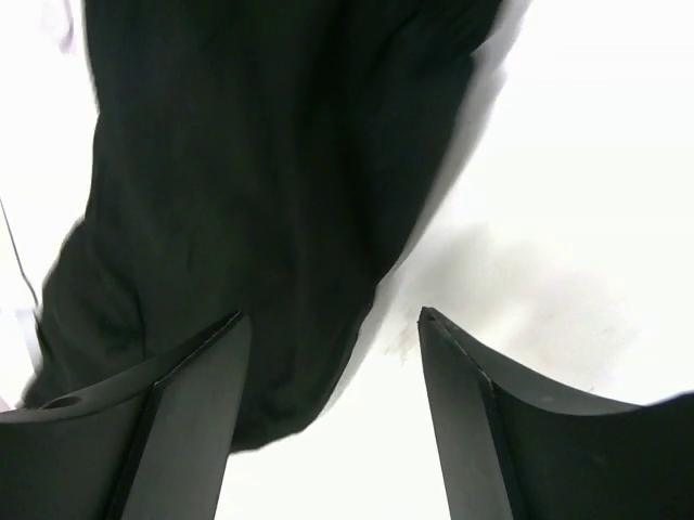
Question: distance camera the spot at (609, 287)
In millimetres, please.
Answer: I'd estimate 178 mm.

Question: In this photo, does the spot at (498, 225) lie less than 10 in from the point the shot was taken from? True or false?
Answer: true

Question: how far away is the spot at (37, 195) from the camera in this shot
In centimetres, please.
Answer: Maybe 41.0 cm.

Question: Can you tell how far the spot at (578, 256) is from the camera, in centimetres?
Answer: The camera is 18.1 cm from the spot at (578, 256).

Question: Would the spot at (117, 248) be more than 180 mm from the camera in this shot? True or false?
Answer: true

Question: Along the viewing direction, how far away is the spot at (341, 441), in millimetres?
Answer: It's roughly 303 mm from the lens.

